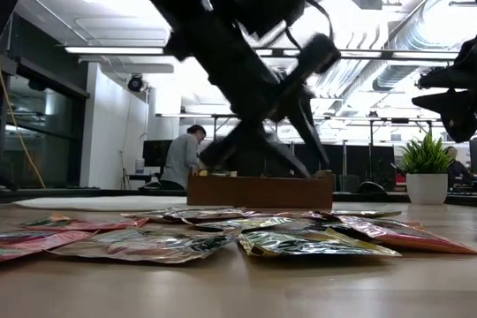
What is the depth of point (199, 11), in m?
0.330
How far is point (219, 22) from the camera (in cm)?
30.4
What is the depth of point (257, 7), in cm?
29.9
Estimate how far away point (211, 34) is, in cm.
29.8
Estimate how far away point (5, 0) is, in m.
0.379
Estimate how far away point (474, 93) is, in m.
0.405
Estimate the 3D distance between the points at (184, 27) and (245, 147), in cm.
14.6
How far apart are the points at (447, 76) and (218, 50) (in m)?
0.301
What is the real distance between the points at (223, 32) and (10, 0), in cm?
31.8
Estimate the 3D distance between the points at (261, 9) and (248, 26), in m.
0.023
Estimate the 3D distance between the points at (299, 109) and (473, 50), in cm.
28.0
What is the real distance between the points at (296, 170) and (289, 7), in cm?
17.8
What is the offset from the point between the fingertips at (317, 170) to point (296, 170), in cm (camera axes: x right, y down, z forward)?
-2.2, 0.1, -0.1
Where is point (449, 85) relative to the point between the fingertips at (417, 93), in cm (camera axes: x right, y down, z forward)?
2.4, -0.3, -3.2
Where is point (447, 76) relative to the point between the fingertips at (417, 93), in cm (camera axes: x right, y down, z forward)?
2.4, -1.6, -2.9
